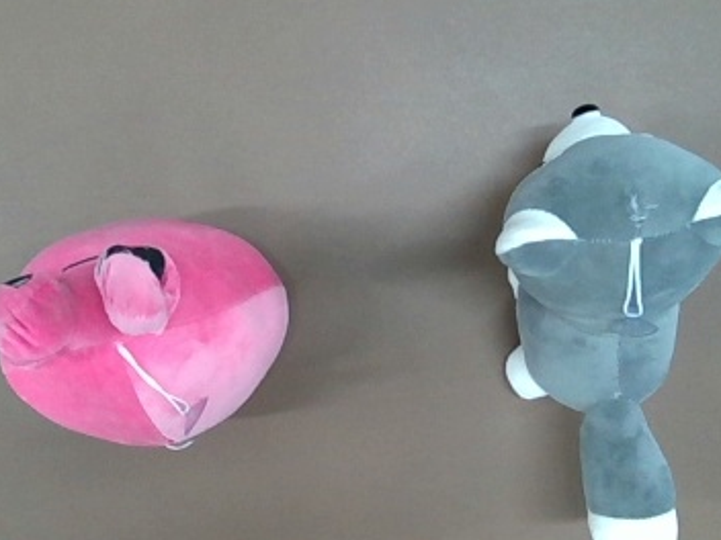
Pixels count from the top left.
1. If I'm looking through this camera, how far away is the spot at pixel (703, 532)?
60 centimetres.
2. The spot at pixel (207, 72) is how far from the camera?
Depth: 57 centimetres.
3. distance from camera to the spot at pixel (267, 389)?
Somewhere near 60 centimetres.
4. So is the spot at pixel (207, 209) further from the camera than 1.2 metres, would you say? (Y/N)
N
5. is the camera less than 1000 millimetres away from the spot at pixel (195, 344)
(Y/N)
Y
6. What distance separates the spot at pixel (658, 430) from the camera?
Around 59 centimetres.
